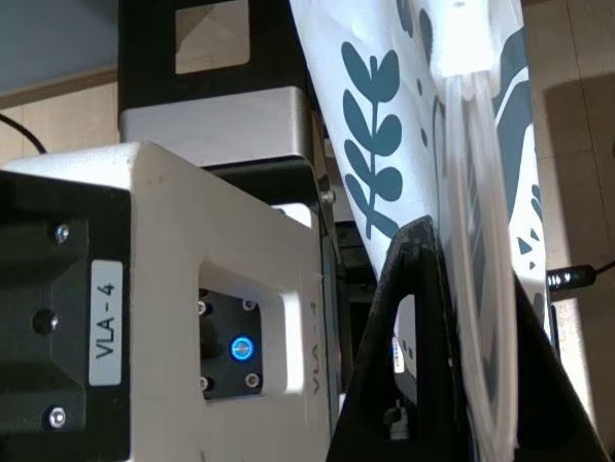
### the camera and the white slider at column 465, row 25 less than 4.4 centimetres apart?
Nope

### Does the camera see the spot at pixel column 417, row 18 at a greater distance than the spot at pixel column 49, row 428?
Nope

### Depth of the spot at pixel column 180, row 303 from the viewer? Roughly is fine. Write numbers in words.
Twenty-seven centimetres

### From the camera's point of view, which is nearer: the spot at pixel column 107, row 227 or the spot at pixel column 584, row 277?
The spot at pixel column 107, row 227

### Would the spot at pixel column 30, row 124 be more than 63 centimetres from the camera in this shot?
Yep

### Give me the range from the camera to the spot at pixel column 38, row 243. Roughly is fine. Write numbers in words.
Twenty-three centimetres

